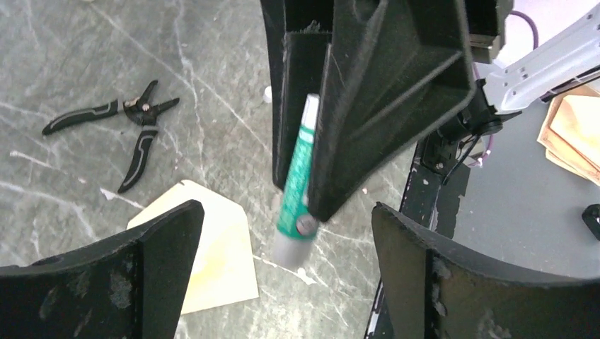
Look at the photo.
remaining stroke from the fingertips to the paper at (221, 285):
6.0 cm
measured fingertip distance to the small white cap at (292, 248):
2.4 cm
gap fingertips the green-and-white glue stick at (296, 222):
2.3 cm
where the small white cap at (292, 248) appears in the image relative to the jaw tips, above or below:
below
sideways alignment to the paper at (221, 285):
10.1 cm to the left
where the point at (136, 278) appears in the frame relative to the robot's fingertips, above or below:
below
